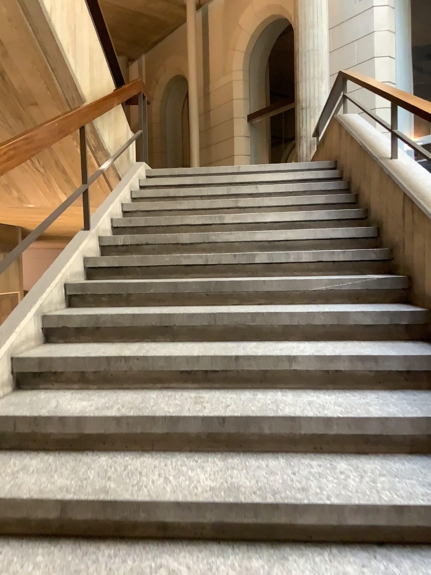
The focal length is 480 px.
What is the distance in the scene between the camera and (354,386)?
6.70 feet

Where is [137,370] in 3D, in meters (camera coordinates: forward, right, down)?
(2.14, -0.35, 0.40)

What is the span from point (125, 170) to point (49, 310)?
2348 millimetres

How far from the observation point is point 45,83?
3631mm

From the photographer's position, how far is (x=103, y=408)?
1.83 metres

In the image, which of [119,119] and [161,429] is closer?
[161,429]

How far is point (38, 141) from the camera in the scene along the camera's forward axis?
250 centimetres

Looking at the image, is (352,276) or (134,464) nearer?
(134,464)

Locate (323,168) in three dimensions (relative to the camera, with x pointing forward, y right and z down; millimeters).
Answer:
(4594, 1043, -1081)

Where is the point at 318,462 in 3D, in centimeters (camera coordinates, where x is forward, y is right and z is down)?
(165, 36, 63)

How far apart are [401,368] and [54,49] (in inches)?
124

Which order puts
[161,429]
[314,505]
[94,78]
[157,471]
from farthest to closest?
[94,78] > [161,429] > [157,471] > [314,505]

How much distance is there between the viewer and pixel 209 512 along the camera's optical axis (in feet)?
4.73

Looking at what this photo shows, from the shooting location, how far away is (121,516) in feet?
4.89

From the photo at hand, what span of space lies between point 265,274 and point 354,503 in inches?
63.6

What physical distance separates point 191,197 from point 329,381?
244cm

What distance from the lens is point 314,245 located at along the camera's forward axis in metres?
3.25

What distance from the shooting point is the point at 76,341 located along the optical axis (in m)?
2.42

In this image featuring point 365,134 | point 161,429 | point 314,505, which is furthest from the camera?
point 365,134

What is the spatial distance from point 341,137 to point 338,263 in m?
1.71

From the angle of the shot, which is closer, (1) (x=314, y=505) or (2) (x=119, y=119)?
(1) (x=314, y=505)

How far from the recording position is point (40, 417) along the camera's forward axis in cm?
183

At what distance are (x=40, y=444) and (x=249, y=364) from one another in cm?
90
